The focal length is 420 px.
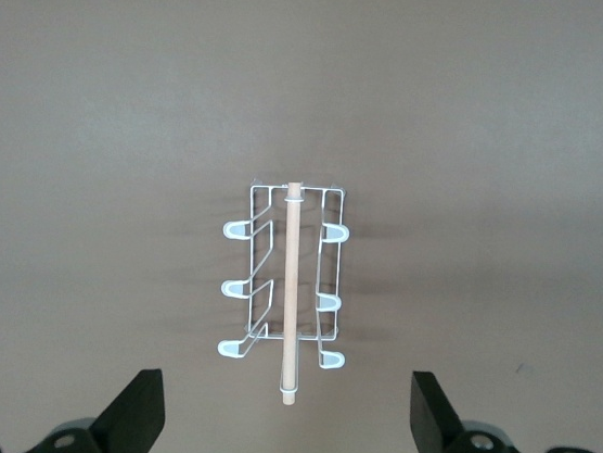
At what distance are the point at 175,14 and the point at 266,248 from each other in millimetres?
346

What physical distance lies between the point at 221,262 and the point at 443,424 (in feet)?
1.767

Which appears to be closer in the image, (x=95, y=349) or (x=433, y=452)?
(x=433, y=452)

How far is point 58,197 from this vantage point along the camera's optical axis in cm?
62.0

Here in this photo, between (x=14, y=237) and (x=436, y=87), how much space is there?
65.1 cm

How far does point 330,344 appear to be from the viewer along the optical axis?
645mm

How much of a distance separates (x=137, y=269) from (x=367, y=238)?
346 mm

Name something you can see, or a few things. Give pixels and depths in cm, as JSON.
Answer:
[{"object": "cup holder", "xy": [286, 287], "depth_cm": 45.6}]

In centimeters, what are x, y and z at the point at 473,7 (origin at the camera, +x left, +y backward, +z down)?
(-23.7, -57.6, -30.2)

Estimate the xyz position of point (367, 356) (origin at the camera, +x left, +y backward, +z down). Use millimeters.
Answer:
(-102, -647, 203)

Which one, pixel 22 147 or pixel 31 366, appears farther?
pixel 31 366

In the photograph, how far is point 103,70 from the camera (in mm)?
595

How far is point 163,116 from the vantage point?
0.602m

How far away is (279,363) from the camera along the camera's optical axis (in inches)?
25.60

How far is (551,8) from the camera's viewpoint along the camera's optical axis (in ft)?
1.884

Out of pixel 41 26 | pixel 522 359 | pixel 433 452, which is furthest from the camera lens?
pixel 522 359

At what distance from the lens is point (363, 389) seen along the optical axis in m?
0.654

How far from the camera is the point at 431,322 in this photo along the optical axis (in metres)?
0.638
